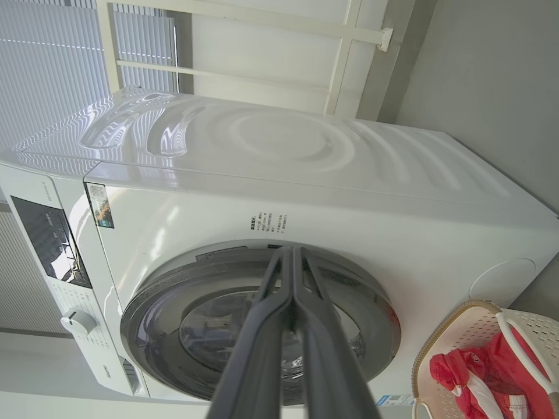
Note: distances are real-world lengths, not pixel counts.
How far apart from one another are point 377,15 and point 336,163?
97.1cm

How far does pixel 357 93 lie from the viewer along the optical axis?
133.4 centimetres

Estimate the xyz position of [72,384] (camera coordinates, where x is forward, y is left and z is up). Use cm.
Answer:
(180.9, 140.8, -118.8)

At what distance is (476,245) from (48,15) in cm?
169.0

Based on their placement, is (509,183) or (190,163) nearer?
(190,163)

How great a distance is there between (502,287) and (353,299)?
0.272 meters

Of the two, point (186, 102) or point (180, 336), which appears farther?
point (186, 102)

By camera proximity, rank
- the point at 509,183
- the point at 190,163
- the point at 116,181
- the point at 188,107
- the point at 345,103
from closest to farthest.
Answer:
1. the point at 116,181
2. the point at 190,163
3. the point at 509,183
4. the point at 188,107
5. the point at 345,103

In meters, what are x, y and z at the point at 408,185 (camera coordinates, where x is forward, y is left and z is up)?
(0.503, -0.226, 0.042)

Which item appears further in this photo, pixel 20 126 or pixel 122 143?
pixel 20 126

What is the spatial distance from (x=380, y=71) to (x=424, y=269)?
1.005 meters

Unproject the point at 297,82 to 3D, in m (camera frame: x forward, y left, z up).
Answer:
(1.309, -0.079, 0.558)

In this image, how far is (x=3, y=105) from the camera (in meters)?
1.320

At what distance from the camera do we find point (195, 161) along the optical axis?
0.476m

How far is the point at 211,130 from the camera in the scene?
1.963 ft

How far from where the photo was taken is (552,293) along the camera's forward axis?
0.473 metres

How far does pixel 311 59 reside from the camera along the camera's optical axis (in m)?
1.262

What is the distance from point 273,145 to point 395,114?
82.7 cm

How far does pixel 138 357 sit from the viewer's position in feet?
1.586

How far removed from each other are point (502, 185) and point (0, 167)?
2.801 ft

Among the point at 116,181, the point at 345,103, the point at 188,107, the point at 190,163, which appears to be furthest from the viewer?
the point at 345,103

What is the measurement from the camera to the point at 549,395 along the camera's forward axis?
0.300m

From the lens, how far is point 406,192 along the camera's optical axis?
1.562 feet
